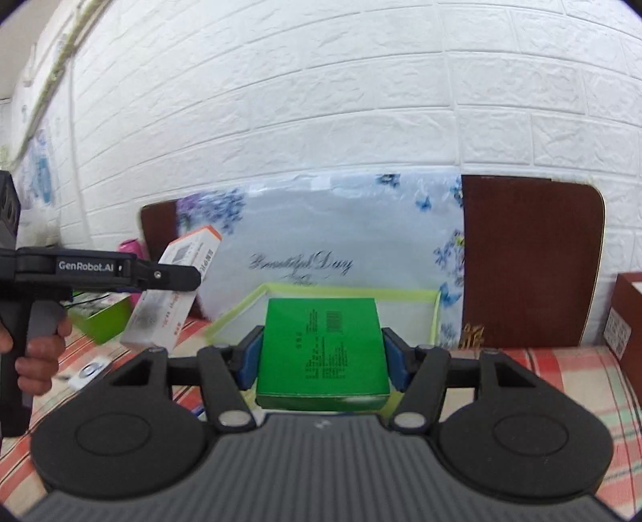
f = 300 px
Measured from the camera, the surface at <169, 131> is 48.9 centimeters away.
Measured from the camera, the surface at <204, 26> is 38.2 centimeters away.
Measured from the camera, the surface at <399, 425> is 5.6 centimeters away.
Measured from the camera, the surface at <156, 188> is 55.3 centimeters away.
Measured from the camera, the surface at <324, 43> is 33.7 centimeters away.
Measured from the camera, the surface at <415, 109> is 33.3 centimeters away.
